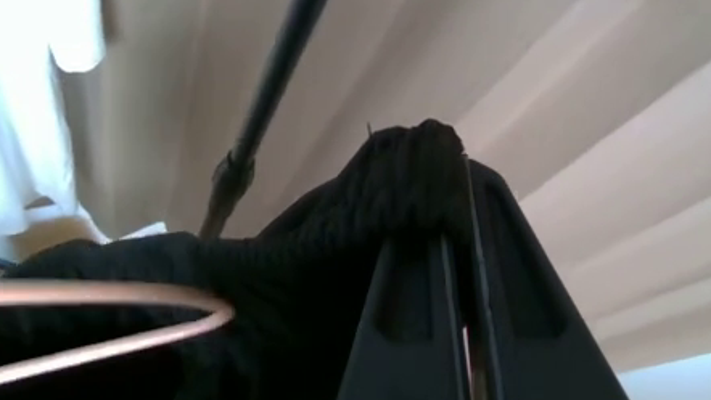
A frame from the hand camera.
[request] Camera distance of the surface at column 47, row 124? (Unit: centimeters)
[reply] 72 cm
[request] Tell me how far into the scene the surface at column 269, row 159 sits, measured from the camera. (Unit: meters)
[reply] 0.86 m
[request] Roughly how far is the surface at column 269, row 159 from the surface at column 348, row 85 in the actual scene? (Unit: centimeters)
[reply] 24 cm
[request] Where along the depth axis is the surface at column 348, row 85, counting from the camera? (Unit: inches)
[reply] 26 in
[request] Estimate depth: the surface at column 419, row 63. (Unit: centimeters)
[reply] 60 cm
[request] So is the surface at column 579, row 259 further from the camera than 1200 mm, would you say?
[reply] no
